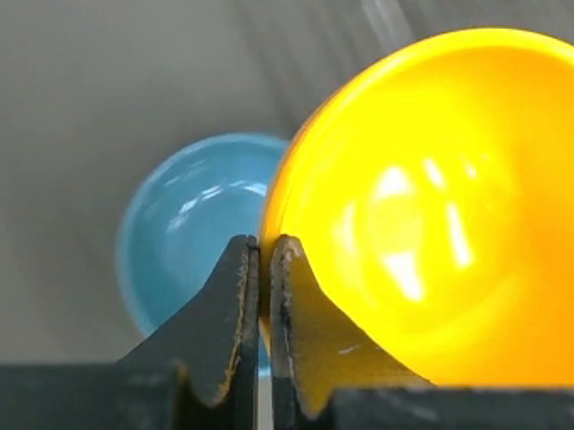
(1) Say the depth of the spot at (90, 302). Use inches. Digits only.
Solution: 13.8
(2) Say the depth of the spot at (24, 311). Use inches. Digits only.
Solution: 13.7
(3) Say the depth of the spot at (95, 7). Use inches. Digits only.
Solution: 14.2
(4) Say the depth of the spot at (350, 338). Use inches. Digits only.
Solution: 3.6
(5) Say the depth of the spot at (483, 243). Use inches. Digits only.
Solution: 7.6
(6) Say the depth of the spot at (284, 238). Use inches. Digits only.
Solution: 5.5
